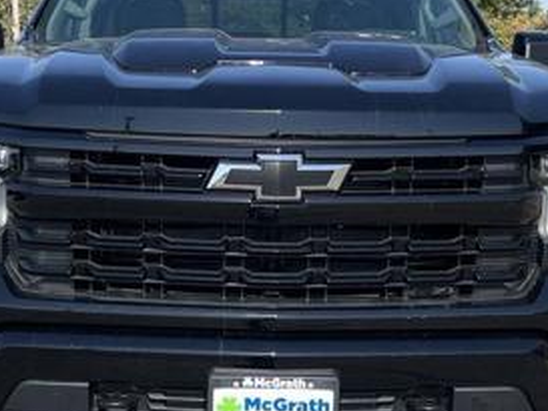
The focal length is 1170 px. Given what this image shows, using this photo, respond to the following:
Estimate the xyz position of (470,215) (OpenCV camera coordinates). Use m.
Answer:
(0.52, 0.03, 3.13)

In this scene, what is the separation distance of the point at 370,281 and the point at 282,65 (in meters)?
0.70

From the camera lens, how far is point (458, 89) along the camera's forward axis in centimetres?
326

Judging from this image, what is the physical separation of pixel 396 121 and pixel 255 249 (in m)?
0.50

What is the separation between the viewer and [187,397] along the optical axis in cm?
310

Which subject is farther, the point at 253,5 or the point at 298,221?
the point at 253,5

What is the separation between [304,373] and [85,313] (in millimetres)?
595

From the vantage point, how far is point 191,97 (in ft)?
10.2

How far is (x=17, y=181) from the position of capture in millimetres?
3121

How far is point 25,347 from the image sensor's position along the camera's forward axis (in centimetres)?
307

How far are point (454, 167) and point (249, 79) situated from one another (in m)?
0.60

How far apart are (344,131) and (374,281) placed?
0.41 m

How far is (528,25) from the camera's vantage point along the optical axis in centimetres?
4790

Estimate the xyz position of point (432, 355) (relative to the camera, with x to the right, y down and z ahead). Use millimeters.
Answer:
(417, 396, 3088)

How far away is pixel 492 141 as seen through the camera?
316 cm

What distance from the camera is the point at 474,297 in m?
3.18

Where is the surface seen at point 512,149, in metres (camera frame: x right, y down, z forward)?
(0.64, -0.15, 3.16)

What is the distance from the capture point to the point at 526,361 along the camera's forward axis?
10.4ft

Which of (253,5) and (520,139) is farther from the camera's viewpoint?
(253,5)

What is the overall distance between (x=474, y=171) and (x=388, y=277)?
37 centimetres

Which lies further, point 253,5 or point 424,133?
point 253,5
